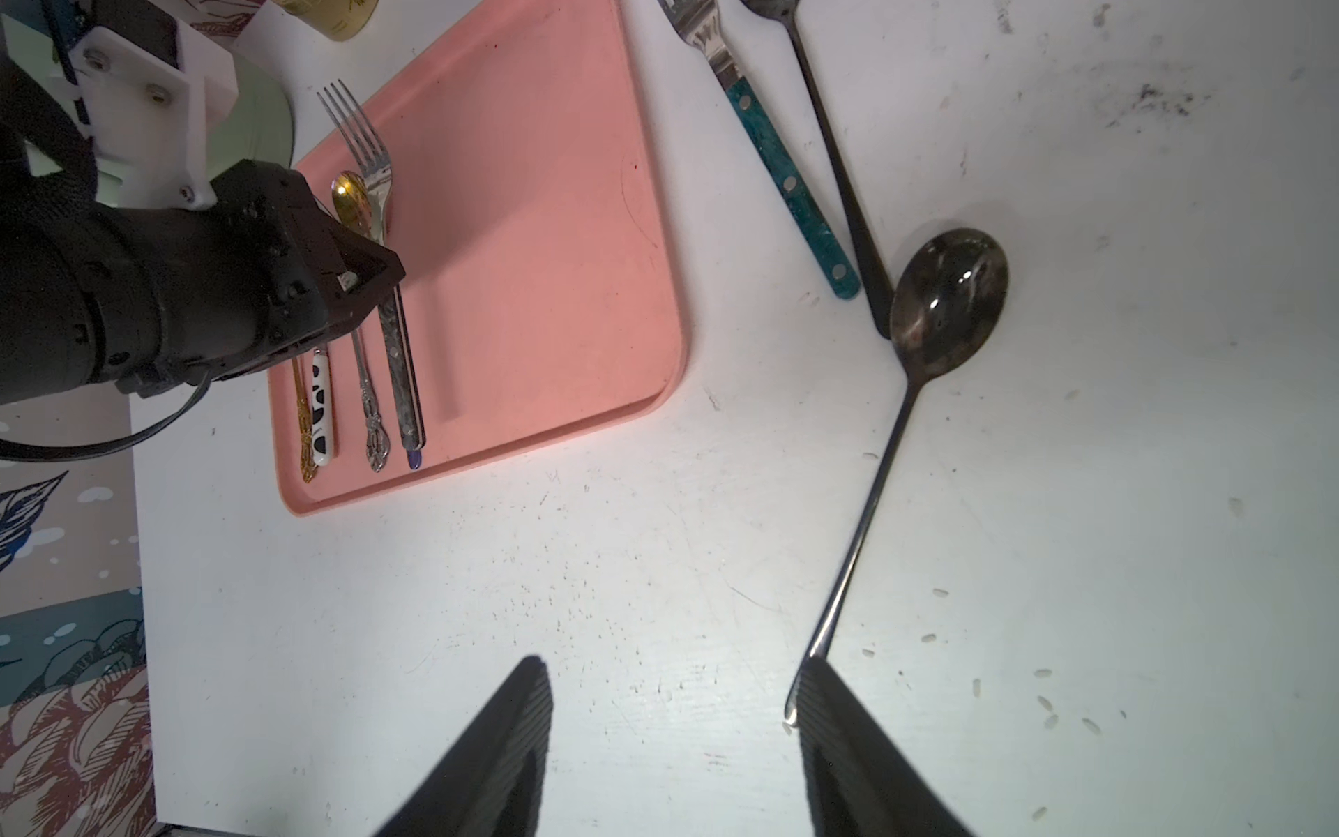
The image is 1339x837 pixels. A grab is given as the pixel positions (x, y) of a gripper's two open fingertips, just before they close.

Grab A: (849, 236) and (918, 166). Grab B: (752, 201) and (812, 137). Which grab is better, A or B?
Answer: B

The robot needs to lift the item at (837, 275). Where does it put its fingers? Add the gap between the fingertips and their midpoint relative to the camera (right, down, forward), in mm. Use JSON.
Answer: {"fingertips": [[752, 193], [814, 144]], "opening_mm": 34, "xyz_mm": [54, -109, 226]}

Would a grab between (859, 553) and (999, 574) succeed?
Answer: No

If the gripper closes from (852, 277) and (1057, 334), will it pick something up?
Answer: Yes

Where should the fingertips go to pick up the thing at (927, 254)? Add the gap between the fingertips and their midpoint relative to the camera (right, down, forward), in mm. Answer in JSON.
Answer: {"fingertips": [[872, 287], [1006, 359]], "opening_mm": 57, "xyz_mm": [110, -36, 194]}

